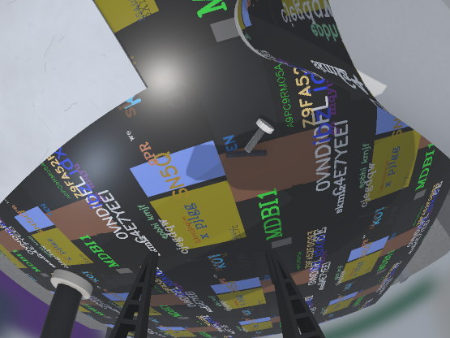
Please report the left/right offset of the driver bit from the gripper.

Right 31 millimetres.

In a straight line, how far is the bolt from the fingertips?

93 millimetres.

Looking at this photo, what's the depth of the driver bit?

171 millimetres.

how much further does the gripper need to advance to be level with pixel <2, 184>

90 millimetres.

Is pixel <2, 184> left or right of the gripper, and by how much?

Left 272 millimetres.

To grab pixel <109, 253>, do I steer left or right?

Left.

